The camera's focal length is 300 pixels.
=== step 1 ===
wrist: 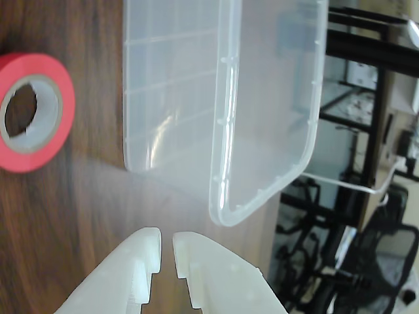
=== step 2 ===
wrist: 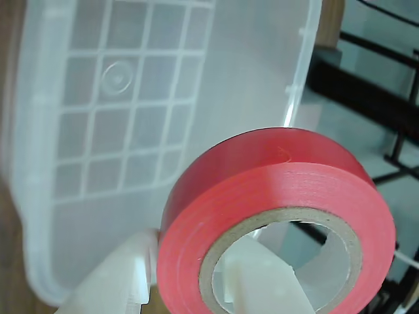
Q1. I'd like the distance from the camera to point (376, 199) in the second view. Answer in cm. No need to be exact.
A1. 9 centimeters

